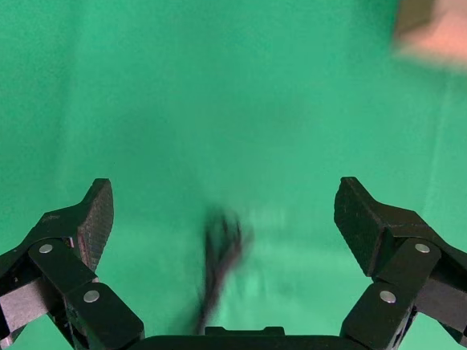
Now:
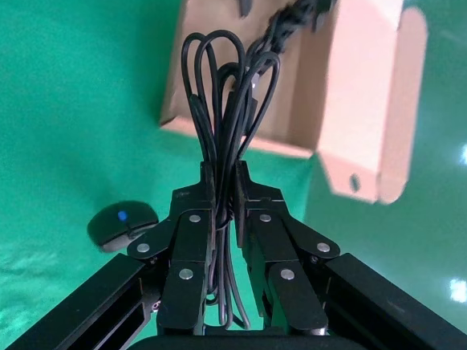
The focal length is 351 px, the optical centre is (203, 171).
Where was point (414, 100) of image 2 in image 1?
out of view
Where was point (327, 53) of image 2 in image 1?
out of view
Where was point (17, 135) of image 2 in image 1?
[240, 67]
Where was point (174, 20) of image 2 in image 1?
out of view
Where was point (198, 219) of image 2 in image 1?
on the gripper
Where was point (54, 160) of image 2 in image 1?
[280, 96]
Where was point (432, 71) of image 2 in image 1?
out of view
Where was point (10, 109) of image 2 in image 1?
[231, 37]
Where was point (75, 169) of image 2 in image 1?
[302, 106]
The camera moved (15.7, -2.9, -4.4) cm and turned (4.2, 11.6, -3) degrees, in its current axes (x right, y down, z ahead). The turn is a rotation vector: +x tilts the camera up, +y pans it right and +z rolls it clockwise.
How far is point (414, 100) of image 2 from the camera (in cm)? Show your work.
Match in image 1: out of view, so can't triangulate
Estimated depth ~ 56.4 cm
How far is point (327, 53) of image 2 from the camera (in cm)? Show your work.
Match in image 1: out of view, so can't triangulate
Estimated depth ~ 44.1 cm
